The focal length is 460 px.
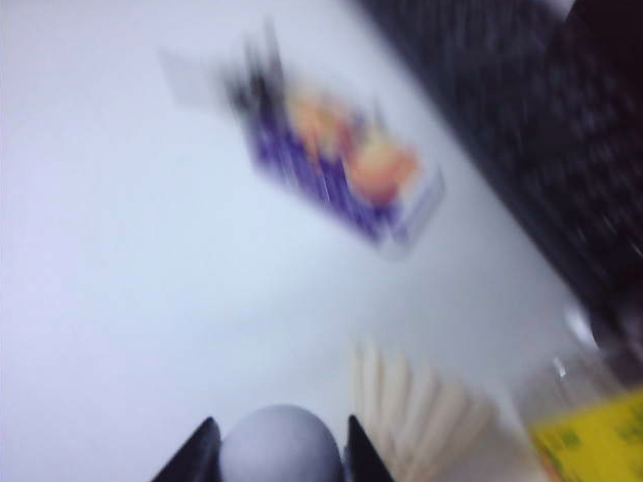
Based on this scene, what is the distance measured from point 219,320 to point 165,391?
0.041 metres

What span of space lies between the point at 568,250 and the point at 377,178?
0.367 ft

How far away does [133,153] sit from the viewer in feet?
0.893

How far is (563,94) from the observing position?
29.3cm

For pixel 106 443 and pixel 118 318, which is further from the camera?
pixel 118 318

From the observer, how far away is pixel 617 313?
0.788 feet

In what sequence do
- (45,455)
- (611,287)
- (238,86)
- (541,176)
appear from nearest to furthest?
(45,455) < (611,287) < (541,176) < (238,86)

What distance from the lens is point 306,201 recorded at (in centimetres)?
27.3

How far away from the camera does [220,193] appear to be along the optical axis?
0.269m

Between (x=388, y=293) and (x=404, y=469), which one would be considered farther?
(x=388, y=293)

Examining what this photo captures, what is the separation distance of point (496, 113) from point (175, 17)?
215mm

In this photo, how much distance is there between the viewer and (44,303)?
236 millimetres

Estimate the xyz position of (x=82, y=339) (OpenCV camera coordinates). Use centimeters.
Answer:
(-11.7, 4.9, 23.2)

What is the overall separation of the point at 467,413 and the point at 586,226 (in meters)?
0.120

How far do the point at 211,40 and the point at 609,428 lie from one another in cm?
30.3

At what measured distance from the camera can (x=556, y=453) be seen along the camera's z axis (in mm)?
194

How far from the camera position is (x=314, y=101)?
0.298m

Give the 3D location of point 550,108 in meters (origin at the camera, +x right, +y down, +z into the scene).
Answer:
(0.141, -0.082, 0.287)

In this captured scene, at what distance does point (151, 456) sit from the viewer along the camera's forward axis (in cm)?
21.4

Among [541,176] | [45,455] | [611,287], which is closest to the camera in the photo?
[45,455]

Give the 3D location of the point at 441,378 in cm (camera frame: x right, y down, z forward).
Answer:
(6.2, 7.1, 23.9)

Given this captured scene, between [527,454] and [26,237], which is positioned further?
[26,237]

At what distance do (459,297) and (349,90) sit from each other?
15.0 cm
